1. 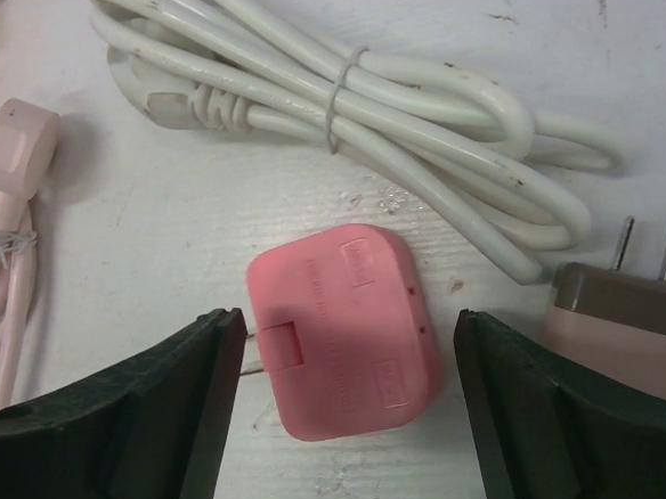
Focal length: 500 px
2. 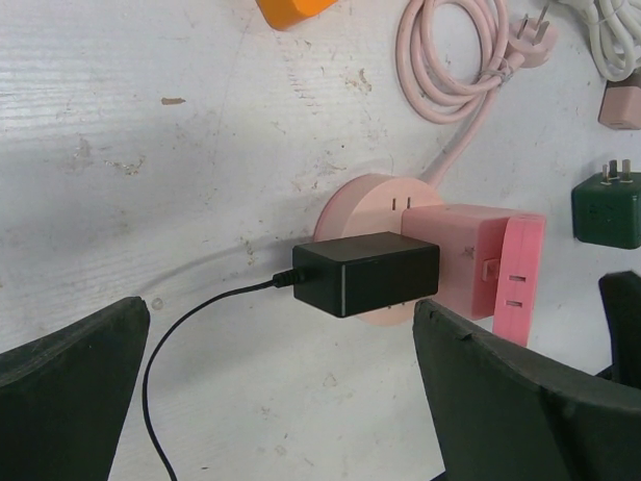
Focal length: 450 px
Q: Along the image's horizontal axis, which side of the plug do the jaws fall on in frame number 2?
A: Left
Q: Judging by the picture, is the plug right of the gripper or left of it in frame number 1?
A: Right
